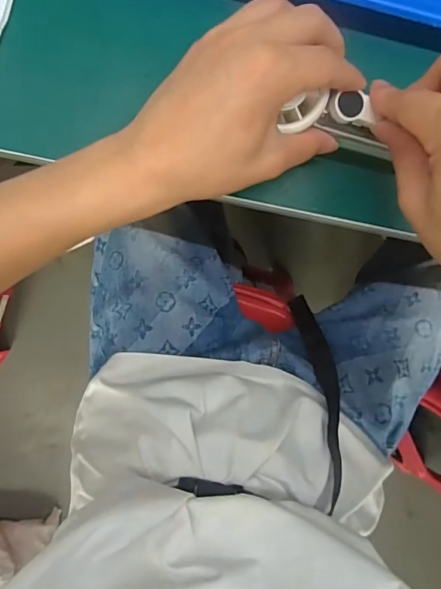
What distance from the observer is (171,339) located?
18.72 inches

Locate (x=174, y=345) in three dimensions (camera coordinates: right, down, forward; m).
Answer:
(-0.051, 0.054, 0.477)

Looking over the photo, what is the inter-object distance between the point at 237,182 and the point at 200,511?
266 millimetres

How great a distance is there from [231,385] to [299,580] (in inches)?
6.84

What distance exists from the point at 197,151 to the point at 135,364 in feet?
1.00

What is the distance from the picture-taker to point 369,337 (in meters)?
0.51

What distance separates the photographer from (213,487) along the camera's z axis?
39.9cm

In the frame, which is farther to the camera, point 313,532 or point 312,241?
point 312,241

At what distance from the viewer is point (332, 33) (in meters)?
0.21

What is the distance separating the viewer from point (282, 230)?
1.01 m

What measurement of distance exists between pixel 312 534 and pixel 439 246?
0.772 feet

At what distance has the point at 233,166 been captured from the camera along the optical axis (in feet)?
0.68

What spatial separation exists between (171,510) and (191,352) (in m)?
0.17

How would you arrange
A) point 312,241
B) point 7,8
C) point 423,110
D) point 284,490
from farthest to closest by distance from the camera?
point 312,241
point 284,490
point 7,8
point 423,110

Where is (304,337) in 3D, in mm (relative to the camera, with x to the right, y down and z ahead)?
(100, 49, 521)

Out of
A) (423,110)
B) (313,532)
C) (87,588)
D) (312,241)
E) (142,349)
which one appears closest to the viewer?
(423,110)

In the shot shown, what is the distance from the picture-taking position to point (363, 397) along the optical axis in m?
0.48

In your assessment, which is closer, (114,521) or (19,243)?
(19,243)

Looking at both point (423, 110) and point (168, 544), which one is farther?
point (168, 544)

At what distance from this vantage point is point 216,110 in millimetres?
191

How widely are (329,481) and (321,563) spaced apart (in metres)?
0.11

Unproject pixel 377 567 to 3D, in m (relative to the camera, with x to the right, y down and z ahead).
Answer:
(0.103, 0.178, 0.304)

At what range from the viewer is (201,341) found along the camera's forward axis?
485 millimetres
